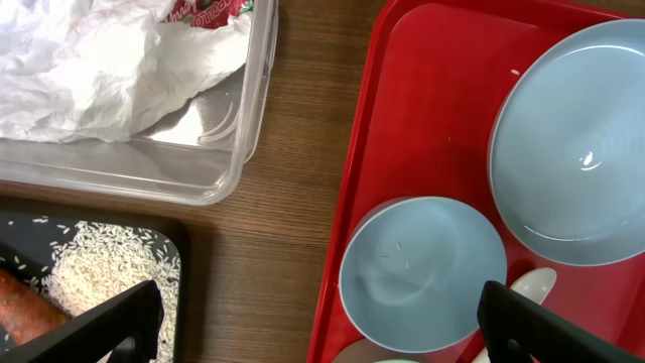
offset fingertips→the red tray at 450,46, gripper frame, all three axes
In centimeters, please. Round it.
Right 9 cm / up 6 cm / forward 19 cm.
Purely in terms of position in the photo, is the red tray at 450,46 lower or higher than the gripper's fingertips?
Higher.
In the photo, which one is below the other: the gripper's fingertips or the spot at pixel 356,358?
The spot at pixel 356,358.
